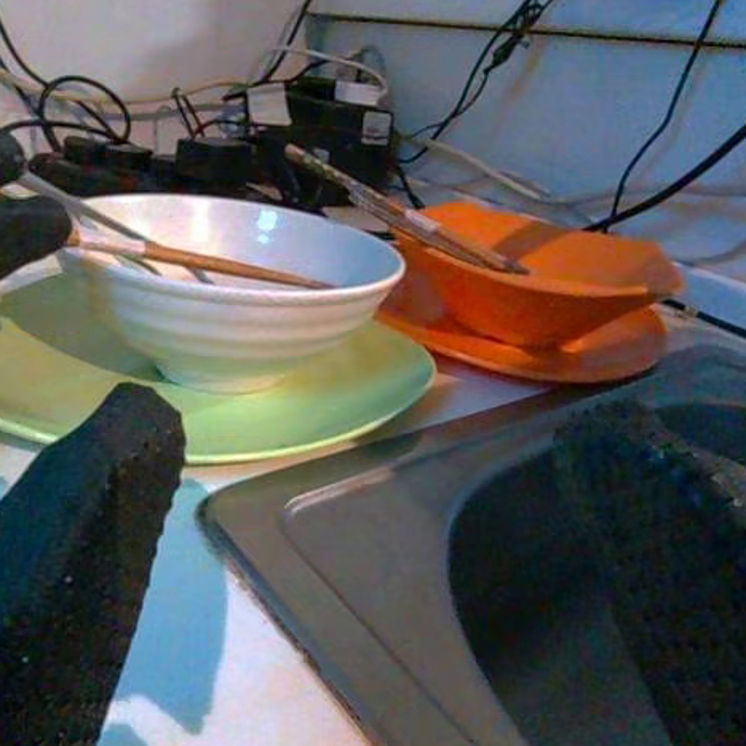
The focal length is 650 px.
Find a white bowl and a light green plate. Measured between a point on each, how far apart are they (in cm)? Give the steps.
White bowl: at (227, 334), depth ≈ 24.8 cm
Light green plate: at (27, 365), depth ≈ 28.3 cm
Gap in the image plane ≈ 9.4 cm
Depth gap = 28.3 - 24.8 = 3.5 cm
Total distance = √(gap in the image plane² + depth gap²) = √(9.4² + 3.5²) = 10.0 cm
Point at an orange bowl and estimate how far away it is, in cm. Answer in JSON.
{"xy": [524, 313], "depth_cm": 36.1}
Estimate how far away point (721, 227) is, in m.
0.492
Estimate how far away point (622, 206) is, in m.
0.537
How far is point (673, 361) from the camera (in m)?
0.423
